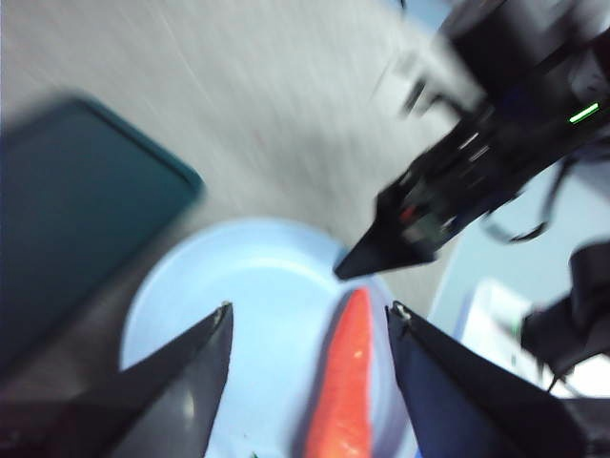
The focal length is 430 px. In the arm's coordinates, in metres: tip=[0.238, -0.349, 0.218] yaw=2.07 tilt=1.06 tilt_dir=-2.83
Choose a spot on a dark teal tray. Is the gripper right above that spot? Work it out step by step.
Dark teal tray: pixel (76, 209)
Where the gripper would land: (212, 455)
Error right in the picture ≈ -0.135 m
Error up in the picture ≈ 0.172 m
Picture right, in the arm's axes = (cos(yaw), sin(yaw)) = (cos(2.07), sin(2.07)) = (-0.479, 0.878)
Picture up, in the arm's axes = (-sin(yaw), cos(yaw)) = (-0.878, -0.479)
Move = error right × picture right + error up × picture up = -0.135 × (-0.479, 0.878) + 0.172 × (-0.878, -0.479) = (-0.086, -0.201) m
Goal = tip + move = (0.238, -0.349) + (-0.086, -0.201) = (0.152, -0.550) m
Length of the move = √((-0.086)² + (-0.201)²) = 0.219 m
Lined up (within 0.02 m)? 0.219 ≥ 0.02, so no
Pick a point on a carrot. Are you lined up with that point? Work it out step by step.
Carrot: pixel (347, 382)
Where the gripper would land: (212, 455)
Error right in the picture ≈ 0.093 m
Error up in the picture ≈ 0.053 m
Picture right, in the arm's axes = (cos(yaw), sin(yaw)) = (cos(2.07), sin(2.07)) = (-0.479, 0.878)
Picture up, in the arm's axes = (-sin(yaw), cos(yaw)) = (-0.878, -0.479)
Move = error right × picture right + error up × picture up = 0.093 × (-0.479, 0.878) + 0.053 × (-0.878, -0.479) = (-0.091, 0.056) m
Goal = tip + move = (0.238, -0.349) + (-0.091, 0.056) = (0.147, -0.293) m
Length of the move = √((-0.091)² + 0.056²) = 0.107 m
Lined up (within 0.02 m)? 0.107 ≥ 0.02, so no
